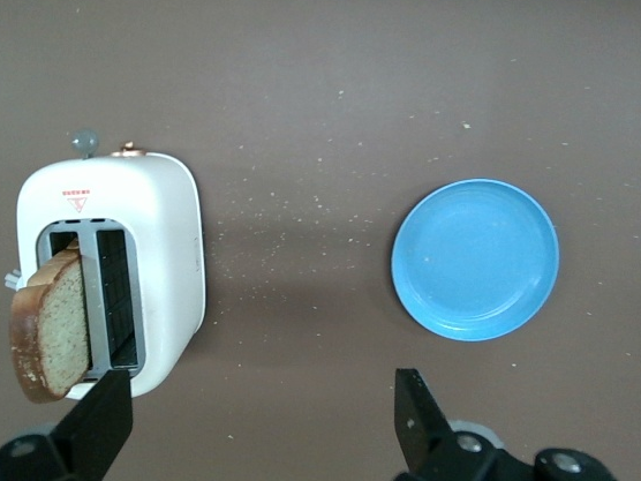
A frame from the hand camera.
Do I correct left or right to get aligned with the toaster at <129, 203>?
left

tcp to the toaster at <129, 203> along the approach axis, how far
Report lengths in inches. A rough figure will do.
about 9 in

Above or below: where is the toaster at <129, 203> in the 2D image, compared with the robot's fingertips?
above

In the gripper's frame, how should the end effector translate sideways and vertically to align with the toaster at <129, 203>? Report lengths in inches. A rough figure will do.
left 5 in, then up 2 in

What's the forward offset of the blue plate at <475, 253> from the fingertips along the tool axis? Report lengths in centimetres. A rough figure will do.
about 38 cm

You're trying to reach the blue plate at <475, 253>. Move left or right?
right

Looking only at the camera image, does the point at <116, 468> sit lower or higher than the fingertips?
lower

